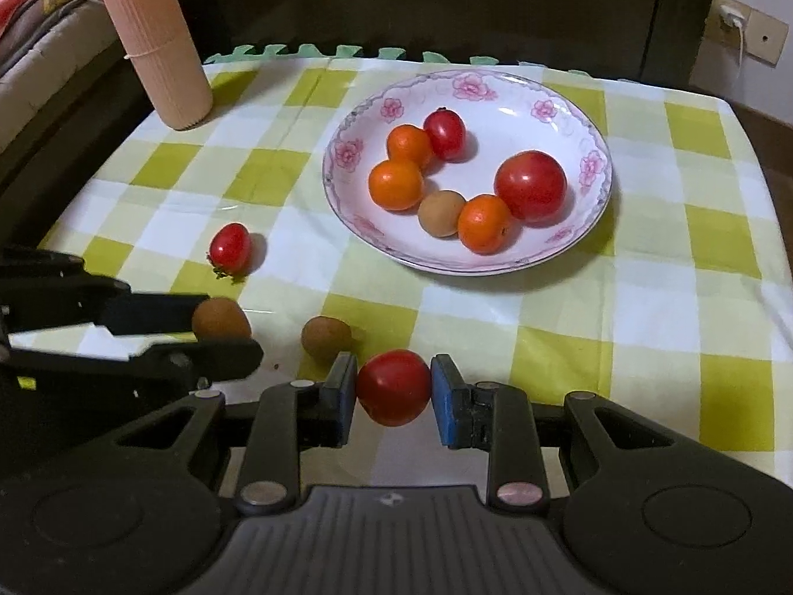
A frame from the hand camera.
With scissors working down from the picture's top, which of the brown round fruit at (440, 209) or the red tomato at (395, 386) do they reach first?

The brown round fruit

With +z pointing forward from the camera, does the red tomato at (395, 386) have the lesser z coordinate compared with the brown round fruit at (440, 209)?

Yes

